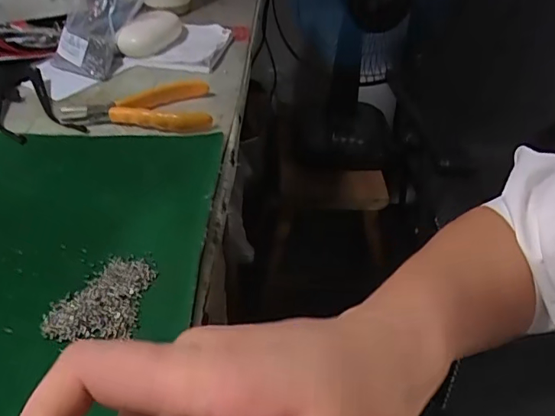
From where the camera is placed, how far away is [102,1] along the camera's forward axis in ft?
1.88

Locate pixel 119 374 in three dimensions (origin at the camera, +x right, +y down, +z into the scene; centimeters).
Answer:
(-4.7, 4.9, 14.8)

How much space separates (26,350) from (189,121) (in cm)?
25.6

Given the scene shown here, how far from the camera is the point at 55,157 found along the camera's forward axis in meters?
0.44

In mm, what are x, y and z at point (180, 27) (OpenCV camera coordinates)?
(-123, -230, 636)

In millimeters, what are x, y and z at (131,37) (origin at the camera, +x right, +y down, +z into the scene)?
(-170, -198, 579)

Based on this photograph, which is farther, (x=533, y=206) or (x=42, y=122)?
(x=42, y=122)

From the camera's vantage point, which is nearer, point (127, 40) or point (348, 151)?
point (127, 40)

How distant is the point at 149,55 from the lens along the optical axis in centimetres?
59.7

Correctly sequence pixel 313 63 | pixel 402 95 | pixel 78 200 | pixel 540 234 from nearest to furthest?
pixel 540 234, pixel 78 200, pixel 313 63, pixel 402 95

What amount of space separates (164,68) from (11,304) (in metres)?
0.35

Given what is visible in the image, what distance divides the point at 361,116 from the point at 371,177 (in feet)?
1.23

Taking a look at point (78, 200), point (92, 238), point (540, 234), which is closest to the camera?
point (540, 234)

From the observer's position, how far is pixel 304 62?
1060 mm

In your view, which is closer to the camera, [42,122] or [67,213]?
[67,213]

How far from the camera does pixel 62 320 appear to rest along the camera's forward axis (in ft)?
0.99

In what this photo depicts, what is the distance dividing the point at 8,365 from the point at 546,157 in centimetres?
35.1

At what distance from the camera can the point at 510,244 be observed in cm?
29.8

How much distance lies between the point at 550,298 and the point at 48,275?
1.042 feet

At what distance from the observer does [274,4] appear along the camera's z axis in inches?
33.68

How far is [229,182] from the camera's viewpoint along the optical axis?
427mm

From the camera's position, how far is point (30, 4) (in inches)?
25.57

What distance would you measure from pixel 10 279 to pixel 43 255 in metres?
0.03
